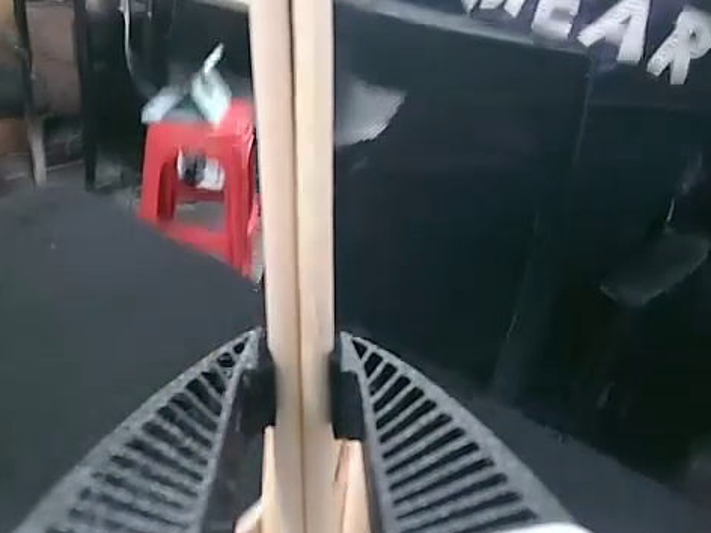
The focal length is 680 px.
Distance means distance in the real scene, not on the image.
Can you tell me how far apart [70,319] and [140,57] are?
1.218m

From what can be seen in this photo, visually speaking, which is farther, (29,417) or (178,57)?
(178,57)

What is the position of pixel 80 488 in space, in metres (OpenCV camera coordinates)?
(-0.034, 0.027, 0.086)

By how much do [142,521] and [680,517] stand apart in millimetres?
371

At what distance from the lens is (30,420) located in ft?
1.244

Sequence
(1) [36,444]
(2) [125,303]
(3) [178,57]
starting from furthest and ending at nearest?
(3) [178,57]
(2) [125,303]
(1) [36,444]

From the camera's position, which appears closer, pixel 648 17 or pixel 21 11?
pixel 648 17

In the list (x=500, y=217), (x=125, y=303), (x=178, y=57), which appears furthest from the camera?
(x=178, y=57)

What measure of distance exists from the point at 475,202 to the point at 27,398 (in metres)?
0.383

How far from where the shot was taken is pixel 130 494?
0.086 meters

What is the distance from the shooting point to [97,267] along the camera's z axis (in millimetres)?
498

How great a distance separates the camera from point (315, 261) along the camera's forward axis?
0.120m

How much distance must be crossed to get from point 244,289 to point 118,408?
13.2 cm

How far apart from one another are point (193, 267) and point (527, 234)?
0.947 feet

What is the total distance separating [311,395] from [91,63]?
1.630 meters

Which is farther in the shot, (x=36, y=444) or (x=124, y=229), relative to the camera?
(x=124, y=229)

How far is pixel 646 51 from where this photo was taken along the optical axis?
0.552 meters

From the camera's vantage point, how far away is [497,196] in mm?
595

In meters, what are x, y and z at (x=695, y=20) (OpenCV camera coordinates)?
(0.272, -0.197, 0.545)

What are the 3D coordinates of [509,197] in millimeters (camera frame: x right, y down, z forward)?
(134, -60, 593)

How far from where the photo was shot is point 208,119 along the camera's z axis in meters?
1.310

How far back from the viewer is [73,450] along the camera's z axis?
36.7cm

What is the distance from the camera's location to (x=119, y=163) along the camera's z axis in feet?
5.521
